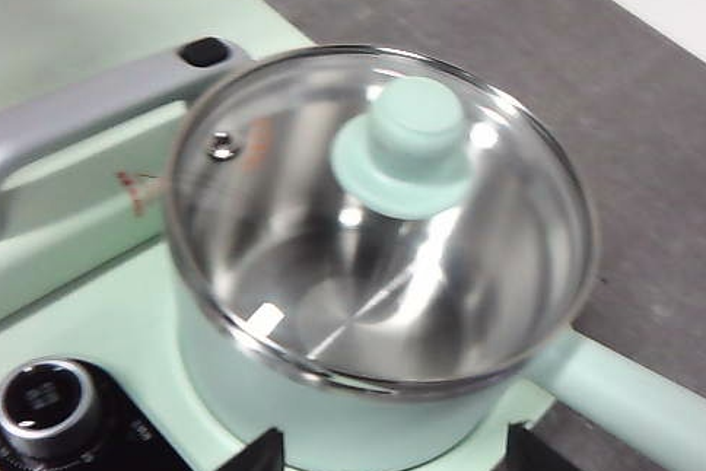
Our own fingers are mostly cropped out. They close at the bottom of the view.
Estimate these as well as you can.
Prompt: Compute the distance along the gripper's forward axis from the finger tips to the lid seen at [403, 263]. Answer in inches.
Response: 6.6

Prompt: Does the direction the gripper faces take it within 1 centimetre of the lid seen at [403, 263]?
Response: No

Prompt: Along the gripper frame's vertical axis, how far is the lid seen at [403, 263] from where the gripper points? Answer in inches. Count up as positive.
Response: -0.8

